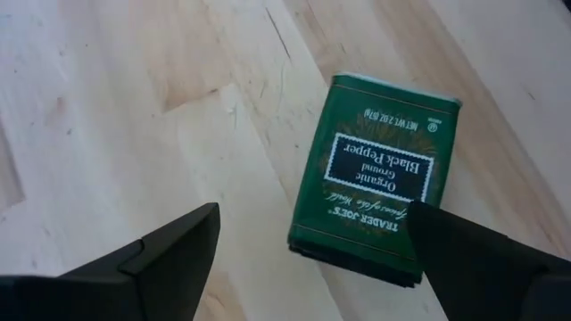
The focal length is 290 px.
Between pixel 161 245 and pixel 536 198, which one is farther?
pixel 536 198

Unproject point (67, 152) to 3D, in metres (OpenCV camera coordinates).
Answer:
(-0.125, -0.006, 0.162)

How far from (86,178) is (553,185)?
24.7 cm

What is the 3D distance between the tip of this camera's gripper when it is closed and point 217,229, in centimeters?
3.6

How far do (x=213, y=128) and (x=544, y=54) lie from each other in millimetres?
186

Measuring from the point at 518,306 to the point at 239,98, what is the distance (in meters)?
0.143

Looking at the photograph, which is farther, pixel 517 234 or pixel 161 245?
pixel 517 234

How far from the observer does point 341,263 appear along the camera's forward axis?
0.122m

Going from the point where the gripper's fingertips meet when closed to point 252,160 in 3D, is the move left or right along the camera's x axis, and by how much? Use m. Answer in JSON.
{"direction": "left", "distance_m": 0.029}

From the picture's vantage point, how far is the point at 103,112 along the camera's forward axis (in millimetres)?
164

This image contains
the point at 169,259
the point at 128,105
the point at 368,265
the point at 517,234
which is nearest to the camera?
the point at 169,259

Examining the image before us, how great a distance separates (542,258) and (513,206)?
9.9cm

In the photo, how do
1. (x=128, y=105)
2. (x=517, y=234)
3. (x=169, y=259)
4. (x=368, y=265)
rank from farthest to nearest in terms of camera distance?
(x=128, y=105) > (x=517, y=234) > (x=368, y=265) > (x=169, y=259)

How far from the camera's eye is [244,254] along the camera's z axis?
0.486 ft

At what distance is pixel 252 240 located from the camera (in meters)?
0.149

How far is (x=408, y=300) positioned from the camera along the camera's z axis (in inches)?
5.54

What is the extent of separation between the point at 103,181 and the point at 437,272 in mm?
165

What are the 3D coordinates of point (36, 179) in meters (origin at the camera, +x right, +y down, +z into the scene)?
(-0.141, 0.009, 0.160)

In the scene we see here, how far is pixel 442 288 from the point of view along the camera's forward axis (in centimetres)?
8.7

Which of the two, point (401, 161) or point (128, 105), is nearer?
point (401, 161)

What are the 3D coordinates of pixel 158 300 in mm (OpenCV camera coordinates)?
(-30, 32, 67)

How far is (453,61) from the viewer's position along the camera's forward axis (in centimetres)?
15.8

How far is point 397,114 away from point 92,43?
17.9 cm

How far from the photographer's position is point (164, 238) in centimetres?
7.6

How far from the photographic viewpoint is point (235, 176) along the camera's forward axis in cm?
15.5

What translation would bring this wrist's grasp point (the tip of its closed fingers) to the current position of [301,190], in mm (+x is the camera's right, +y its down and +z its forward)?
(-4, -7, 15)

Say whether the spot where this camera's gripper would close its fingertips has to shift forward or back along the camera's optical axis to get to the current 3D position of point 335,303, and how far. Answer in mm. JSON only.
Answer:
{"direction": "forward", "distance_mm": 33}
